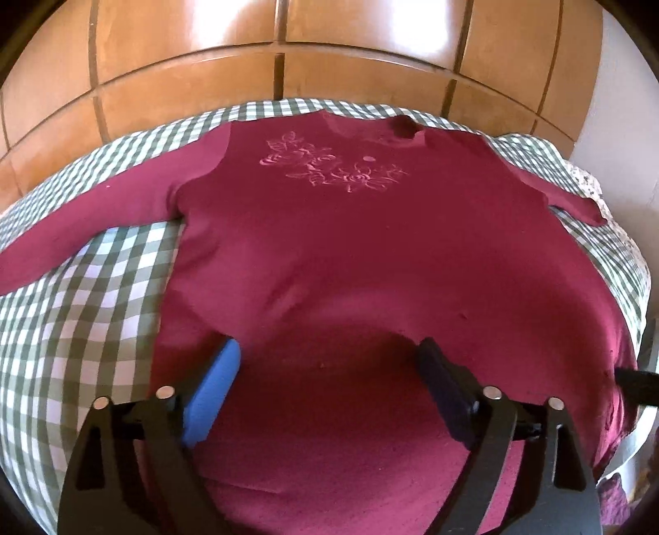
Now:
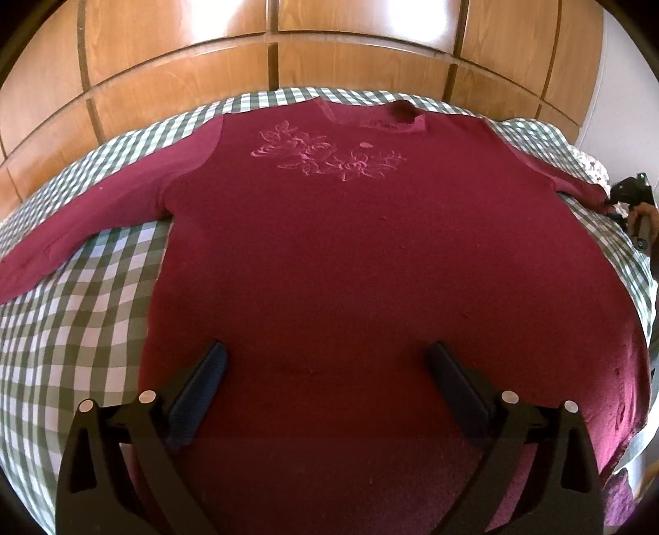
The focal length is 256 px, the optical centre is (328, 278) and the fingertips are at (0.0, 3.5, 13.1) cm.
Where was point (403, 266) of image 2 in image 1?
[401, 273]
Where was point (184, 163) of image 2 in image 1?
[193, 168]
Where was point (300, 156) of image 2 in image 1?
[306, 166]
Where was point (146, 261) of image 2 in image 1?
[157, 260]
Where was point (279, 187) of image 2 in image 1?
[287, 195]
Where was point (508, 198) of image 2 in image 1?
[500, 213]
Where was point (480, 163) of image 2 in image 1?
[475, 178]
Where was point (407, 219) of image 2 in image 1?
[406, 231]
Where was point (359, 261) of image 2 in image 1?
[362, 267]
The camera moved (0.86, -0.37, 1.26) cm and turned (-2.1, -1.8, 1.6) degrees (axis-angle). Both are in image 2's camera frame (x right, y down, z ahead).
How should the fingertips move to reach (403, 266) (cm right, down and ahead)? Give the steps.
In image 1: (401, 273)
Lens distortion: small
Without the rotation = (401, 273) rotated by (2.1, 1.8, -1.6) degrees = (410, 261)
Parallax in x = 410 - 403 = 7 px, too small to triangulate
Depth by eye ~ 14.3 cm
Right of the camera = (x - centre x) * depth / focal length = (403 - 328) * 14.3 / 256 = 4.2 cm
Down from the camera = (y - centre y) * depth / focal length = (266 - 278) * 14.3 / 256 = -0.7 cm
From the fingertips = (right, down, depth) - fingertips = (4.2, -0.7, 14.3) - (0.0, 3.5, 13.1) = (4.2, -4.2, 1.2) cm
Is that point where the fingertips would close? no
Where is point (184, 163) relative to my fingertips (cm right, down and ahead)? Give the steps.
In image 1: (193, 168)
Lens distortion: too large to triangulate
Depth by eye ~ 19.8 cm
Right of the camera ~ -13.8 cm
Down from the camera ~ -10.9 cm
From the fingertips = (right, down, depth) - fingertips = (-13.8, -10.9, 19.8) - (0.0, 3.5, 13.1) = (-13.8, -14.4, 6.7) cm
Is that point where the fingertips would close? no
